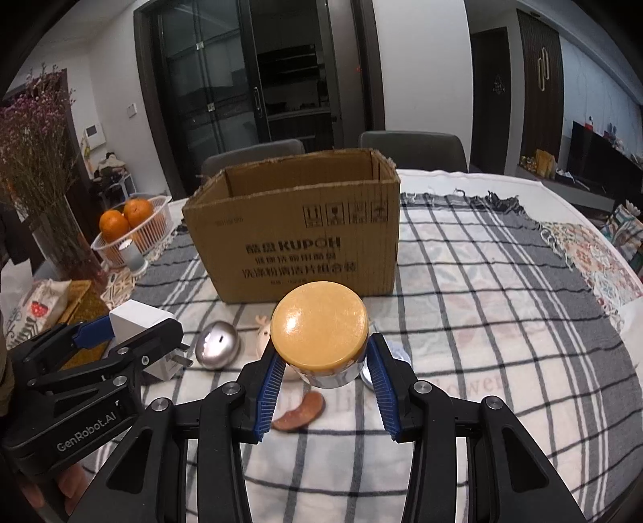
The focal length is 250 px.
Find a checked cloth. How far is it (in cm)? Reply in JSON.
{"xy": [482, 322], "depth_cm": 25.7}
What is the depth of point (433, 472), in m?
0.04
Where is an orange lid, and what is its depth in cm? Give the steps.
Pixel: (320, 326)
Endpoints: (271, 327), (368, 324)
Apparent span = √((368 − 271)² + (327 − 324)²) = 97 px
Physical span ≈ 3.9 cm
Distance from the camera = focal length × physical span ÷ apparent span = 250 × 3.9 ÷ 97 = 10.1 cm
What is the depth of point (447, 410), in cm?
6.2
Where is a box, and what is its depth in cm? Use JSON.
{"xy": [297, 229], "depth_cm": 24.3}
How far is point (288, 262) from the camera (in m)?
0.27
